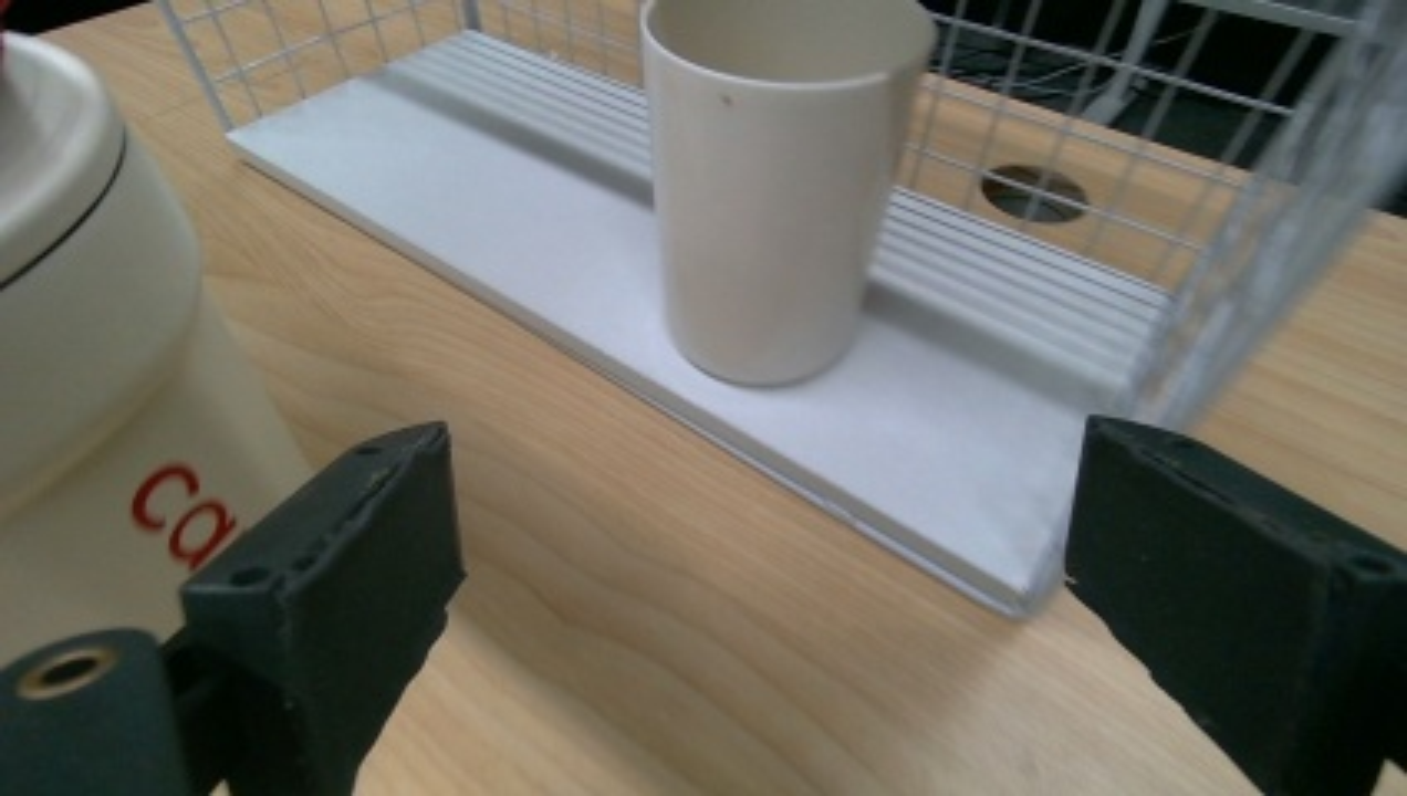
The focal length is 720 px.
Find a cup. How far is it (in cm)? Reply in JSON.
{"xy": [744, 293], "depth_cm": 20.2}
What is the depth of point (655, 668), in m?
0.192
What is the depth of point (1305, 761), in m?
0.061
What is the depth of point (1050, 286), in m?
0.269
